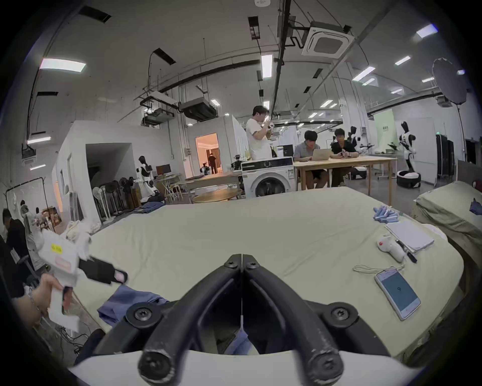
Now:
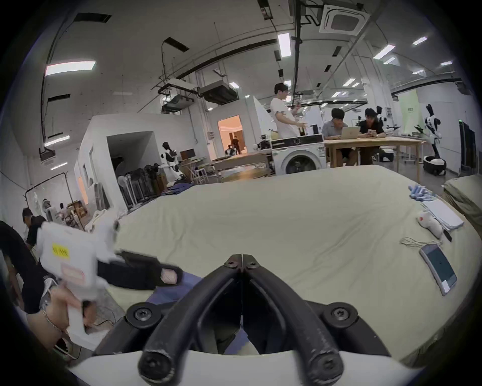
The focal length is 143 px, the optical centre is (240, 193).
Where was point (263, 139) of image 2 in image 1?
[237, 159]
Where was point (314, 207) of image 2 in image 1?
[272, 234]
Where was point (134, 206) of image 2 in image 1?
[107, 220]
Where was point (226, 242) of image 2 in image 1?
[186, 266]
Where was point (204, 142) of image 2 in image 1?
[181, 159]
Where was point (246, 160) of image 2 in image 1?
[218, 181]
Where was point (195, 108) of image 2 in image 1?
[175, 123]
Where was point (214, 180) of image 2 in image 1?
[186, 198]
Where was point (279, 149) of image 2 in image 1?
[249, 172]
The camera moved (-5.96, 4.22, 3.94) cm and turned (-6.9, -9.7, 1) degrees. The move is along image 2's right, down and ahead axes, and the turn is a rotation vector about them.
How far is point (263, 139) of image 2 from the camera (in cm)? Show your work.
Same point in image 1: (237, 159)
Lens distortion: small
Corrected for the turn = (237, 159) rotated by (6.9, 9.7, -1) degrees = (261, 140)
Disparity in x = 261 - 263 = -2 px, too small to triangulate
Depth by eye ≈ 285.2 cm
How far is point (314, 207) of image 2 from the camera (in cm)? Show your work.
Same point in image 1: (272, 234)
Lens distortion: too large to triangulate
Depth by eye ≈ 49.2 cm
